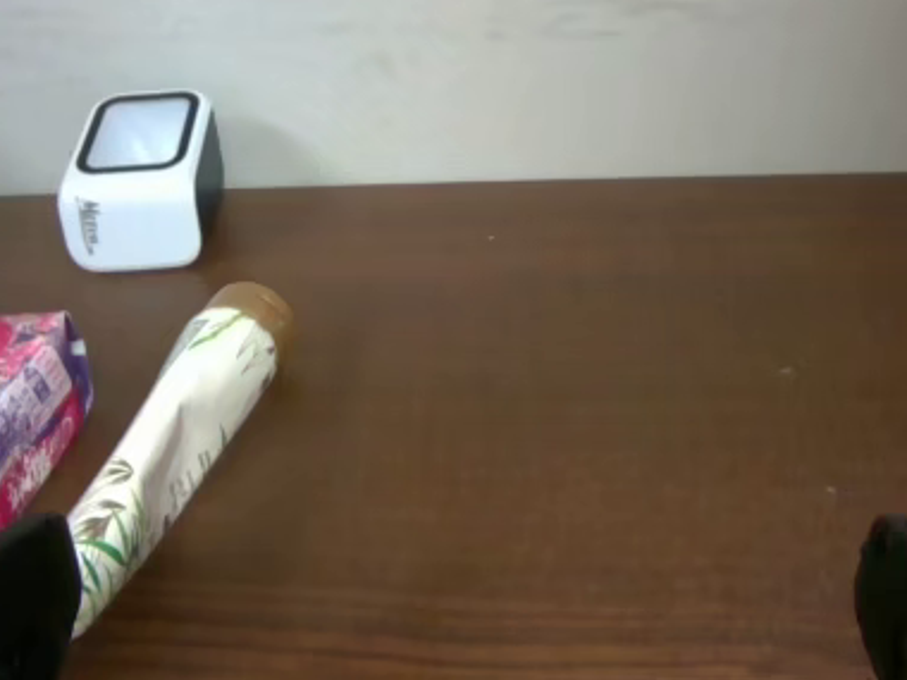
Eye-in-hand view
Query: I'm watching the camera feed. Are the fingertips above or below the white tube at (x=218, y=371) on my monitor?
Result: below
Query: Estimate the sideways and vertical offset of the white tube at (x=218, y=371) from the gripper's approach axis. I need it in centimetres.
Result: left 10.8cm; down 11.1cm
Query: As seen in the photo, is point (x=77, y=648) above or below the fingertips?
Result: below
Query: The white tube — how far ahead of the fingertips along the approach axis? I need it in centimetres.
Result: 22.1cm
